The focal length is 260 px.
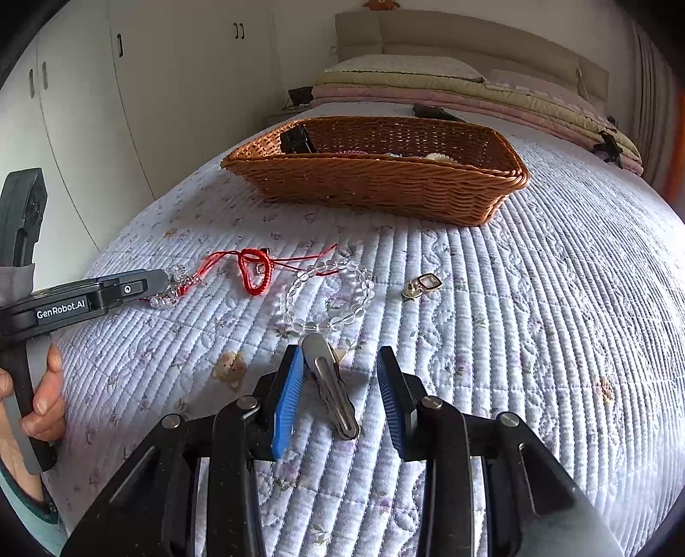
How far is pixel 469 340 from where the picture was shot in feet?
0.448

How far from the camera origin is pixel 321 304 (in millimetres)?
164

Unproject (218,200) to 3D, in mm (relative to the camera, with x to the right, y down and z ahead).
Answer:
(-154, -105, 291)

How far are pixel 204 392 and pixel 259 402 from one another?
0.238ft

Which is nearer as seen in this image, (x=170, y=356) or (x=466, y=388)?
(x=466, y=388)

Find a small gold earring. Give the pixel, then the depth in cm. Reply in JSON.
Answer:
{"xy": [422, 285], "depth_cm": 16.5}

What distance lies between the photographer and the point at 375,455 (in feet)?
0.328

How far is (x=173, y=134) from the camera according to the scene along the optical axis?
2.920 ft

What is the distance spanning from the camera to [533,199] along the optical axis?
9.83 inches

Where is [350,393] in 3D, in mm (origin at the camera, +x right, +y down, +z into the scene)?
(5, 54, 123)

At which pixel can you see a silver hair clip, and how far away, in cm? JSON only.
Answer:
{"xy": [330, 386], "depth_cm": 12.0}

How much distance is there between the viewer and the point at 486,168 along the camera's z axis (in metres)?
0.240

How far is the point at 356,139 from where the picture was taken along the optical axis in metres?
0.321

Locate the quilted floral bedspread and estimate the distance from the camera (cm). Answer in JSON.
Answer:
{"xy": [535, 343], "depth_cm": 12.7}

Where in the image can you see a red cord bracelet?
(255,272)

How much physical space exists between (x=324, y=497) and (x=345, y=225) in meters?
0.200

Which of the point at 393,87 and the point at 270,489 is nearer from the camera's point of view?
the point at 270,489

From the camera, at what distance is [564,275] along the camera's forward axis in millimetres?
163

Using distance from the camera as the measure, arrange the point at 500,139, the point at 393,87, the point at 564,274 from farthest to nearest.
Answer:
the point at 393,87 > the point at 500,139 > the point at 564,274

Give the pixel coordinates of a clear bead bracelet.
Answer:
[330, 296]

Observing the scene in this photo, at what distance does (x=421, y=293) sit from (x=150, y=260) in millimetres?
258

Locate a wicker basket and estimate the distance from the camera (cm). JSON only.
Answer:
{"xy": [385, 189], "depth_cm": 20.4}

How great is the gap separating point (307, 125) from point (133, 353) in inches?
13.95
